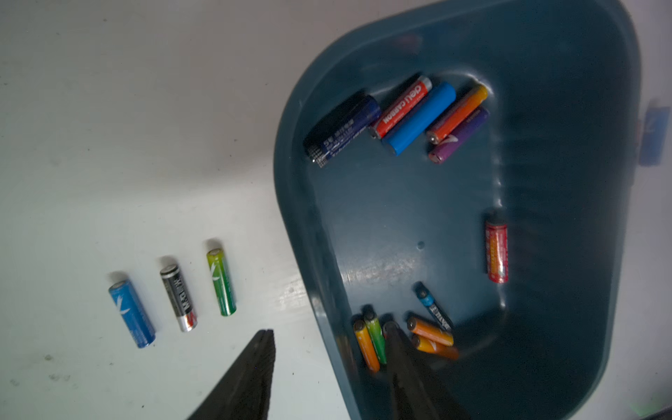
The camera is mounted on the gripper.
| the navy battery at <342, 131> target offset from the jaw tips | Right by 0.5 centimeters, then up by 6.4 centimeters, then forward by 7.5 centimeters. |
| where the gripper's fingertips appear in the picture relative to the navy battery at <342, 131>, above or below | Below. |
